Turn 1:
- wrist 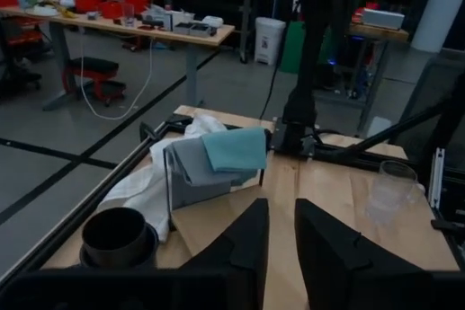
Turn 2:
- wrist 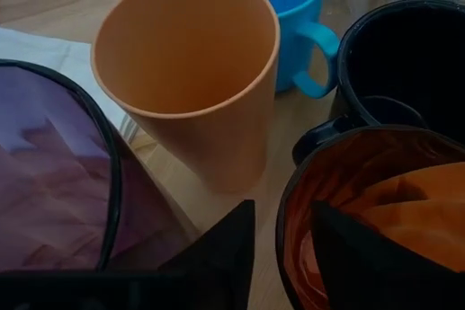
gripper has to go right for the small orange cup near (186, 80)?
No.
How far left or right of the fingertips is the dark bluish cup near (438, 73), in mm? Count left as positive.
-112
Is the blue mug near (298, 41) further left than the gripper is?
No.
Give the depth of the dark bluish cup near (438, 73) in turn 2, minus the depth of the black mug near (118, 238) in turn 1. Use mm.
-227
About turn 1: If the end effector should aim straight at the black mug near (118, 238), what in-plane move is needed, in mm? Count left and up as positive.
[218, -193]
